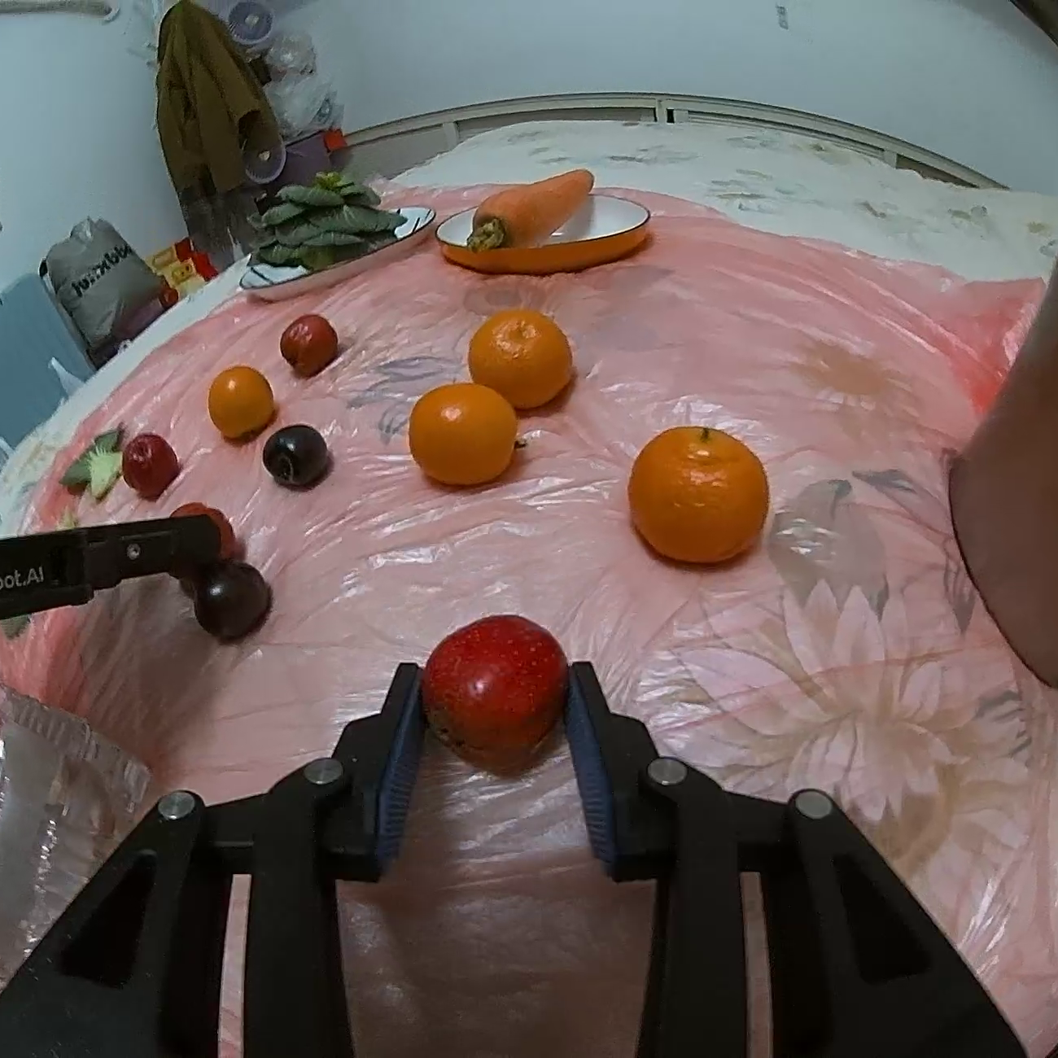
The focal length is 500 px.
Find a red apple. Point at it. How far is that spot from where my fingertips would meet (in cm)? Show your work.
Where the fingertips would meet: at (497, 684), depth: about 12.9 cm
Red apple: at (496, 677), depth: about 10.2 cm
Forward = object depth - fingertip depth = 10.2 - 12.9 = -2.7 cm
Right of the fingertips: about 0.0 cm
Down from the fingertips: about -0.9 cm
Total distance = sqrt(forward^2 + right^2 + down^2) = sqrt((-2.7)^2 + 0.0^2 + (-0.9)^2) = 2.8 cm
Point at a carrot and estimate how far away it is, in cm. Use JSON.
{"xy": [523, 215], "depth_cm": 29.0}
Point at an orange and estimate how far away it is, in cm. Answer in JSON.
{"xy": [700, 490], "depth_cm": 13.2}
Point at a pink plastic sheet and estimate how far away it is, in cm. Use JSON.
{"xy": [844, 659], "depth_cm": 11.3}
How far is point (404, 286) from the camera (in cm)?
31.1
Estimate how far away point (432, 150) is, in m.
1.521
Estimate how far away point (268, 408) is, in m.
0.237
